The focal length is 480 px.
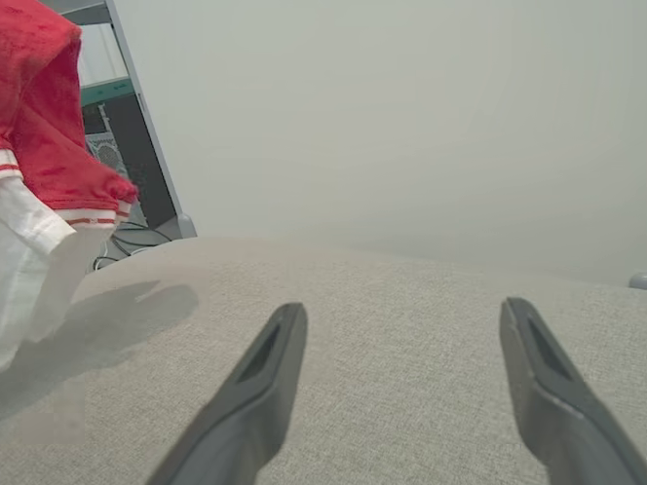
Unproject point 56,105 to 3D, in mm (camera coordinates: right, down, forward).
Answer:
(-179, -92, 358)

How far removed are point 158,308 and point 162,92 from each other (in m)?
0.671

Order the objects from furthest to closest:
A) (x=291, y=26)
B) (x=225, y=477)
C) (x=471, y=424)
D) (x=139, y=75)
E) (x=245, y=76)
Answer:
1. (x=139, y=75)
2. (x=245, y=76)
3. (x=291, y=26)
4. (x=471, y=424)
5. (x=225, y=477)

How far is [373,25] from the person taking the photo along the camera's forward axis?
671 millimetres

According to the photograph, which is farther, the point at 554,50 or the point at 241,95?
the point at 241,95

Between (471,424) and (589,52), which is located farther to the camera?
(589,52)

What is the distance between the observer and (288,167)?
2.855 feet

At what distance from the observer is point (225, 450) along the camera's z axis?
71 millimetres

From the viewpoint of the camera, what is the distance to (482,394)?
9.87 inches

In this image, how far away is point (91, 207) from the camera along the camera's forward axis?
36.8 cm

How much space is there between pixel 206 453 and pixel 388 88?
68.0 centimetres

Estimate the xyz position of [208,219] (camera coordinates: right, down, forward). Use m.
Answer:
(-0.239, -0.046, 1.069)

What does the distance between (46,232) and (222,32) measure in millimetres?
615

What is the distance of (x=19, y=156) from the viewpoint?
13.44 inches

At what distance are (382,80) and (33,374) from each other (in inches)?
21.41

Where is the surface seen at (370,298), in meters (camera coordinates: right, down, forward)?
(0.038, 0.045, 0.382)

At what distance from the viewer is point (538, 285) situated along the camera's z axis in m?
0.363

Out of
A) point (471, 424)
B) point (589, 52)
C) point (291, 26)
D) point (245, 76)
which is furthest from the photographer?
point (245, 76)

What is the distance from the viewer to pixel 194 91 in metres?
0.935

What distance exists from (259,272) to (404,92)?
1.181 ft

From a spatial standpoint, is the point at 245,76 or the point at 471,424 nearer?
the point at 471,424

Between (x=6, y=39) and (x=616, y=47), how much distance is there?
55.0cm

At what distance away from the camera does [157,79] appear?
3.219 ft
